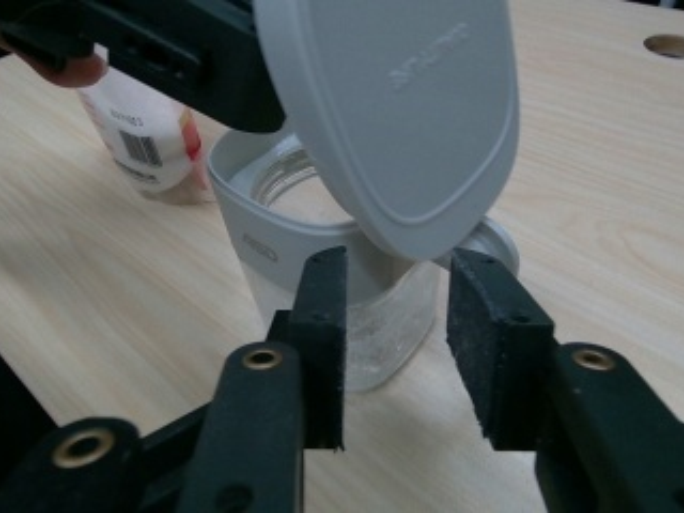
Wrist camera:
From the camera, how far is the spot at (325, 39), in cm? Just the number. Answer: 9.1
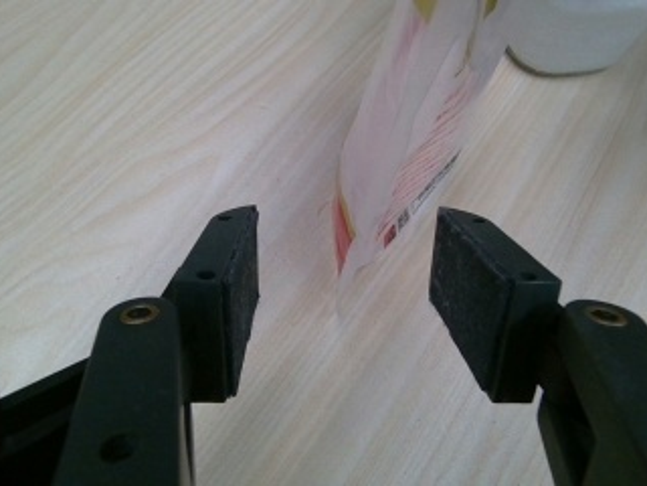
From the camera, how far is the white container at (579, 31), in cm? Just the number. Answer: 23.4
